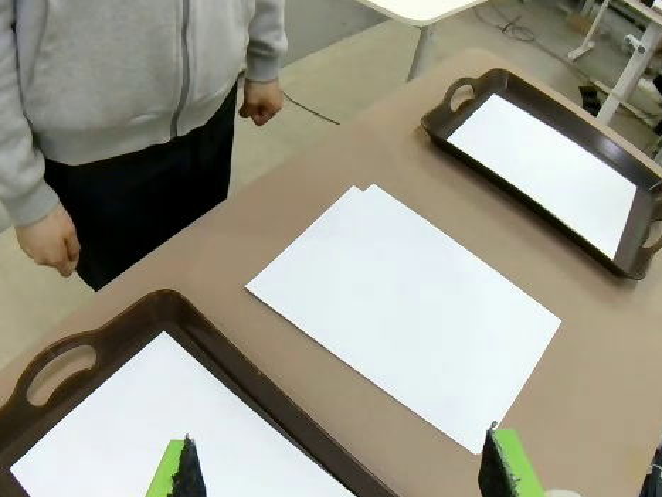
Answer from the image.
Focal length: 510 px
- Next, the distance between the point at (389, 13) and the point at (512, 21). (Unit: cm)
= 262.6
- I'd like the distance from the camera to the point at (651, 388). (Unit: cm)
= 54.0
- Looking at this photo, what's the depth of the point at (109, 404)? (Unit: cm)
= 43.4
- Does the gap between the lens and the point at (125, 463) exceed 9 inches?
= Yes
